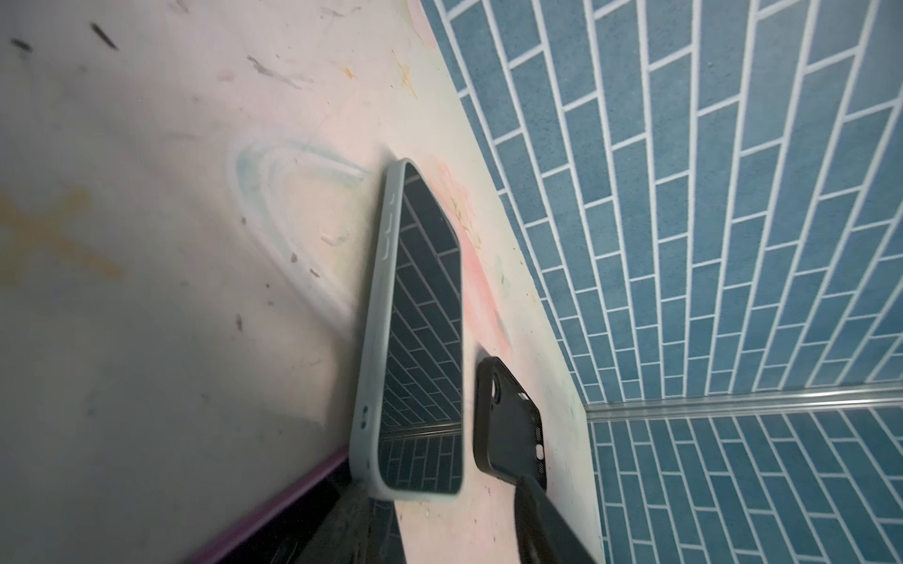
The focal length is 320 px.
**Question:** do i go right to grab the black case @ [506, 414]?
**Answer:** yes

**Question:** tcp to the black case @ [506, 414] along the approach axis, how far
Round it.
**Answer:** 0.13 metres

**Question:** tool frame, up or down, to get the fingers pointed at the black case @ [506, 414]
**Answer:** down

